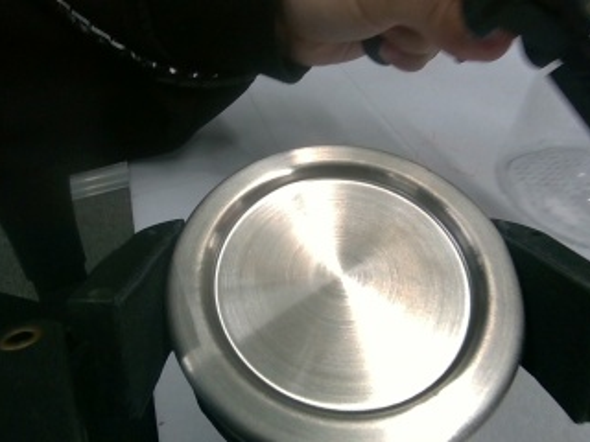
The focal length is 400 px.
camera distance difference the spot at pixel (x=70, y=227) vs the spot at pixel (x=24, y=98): 20.5 centimetres
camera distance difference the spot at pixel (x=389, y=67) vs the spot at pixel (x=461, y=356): 30.8 centimetres
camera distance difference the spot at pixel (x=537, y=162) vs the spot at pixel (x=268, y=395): 22.1 centimetres
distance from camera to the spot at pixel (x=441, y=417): 6.4 centimetres
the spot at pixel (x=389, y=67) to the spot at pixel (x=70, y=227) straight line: 37.0 centimetres
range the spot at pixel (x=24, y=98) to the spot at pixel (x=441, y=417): 26.4 centimetres
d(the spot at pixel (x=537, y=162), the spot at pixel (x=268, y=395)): 29.3 centimetres
